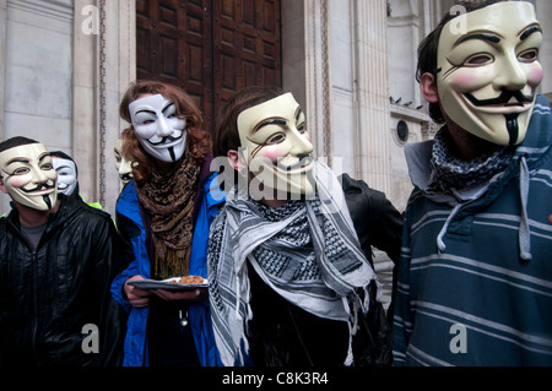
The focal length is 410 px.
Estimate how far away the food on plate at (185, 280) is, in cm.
195.0
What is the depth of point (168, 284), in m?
1.87
